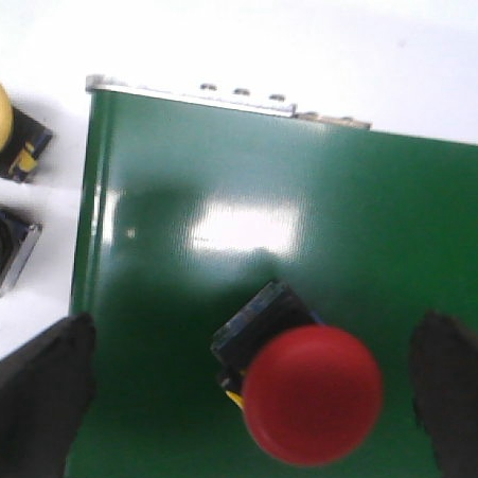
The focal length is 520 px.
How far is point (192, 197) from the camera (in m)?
0.20
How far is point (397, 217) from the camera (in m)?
0.22
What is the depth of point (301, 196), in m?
0.21
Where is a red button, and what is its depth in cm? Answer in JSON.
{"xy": [313, 386], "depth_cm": 14.7}
